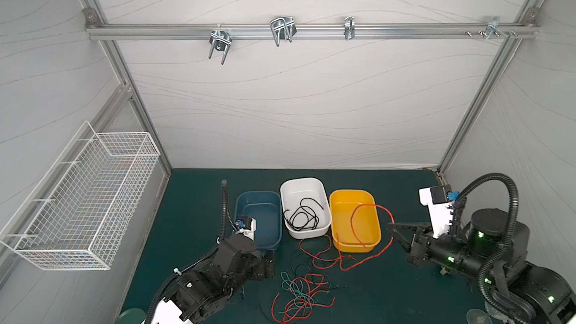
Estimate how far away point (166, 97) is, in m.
0.991
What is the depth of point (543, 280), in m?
0.408
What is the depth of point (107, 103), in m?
0.863
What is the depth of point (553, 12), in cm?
76.8
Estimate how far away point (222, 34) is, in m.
0.790
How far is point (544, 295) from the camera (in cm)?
39.3
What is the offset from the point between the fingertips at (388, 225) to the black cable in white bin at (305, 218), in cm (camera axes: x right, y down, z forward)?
-15.7, 2.1, 46.1
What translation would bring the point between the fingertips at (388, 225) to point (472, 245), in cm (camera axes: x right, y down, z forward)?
7.5, 1.4, -16.4
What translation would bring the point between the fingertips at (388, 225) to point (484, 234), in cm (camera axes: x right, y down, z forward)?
7.7, -0.6, -18.9
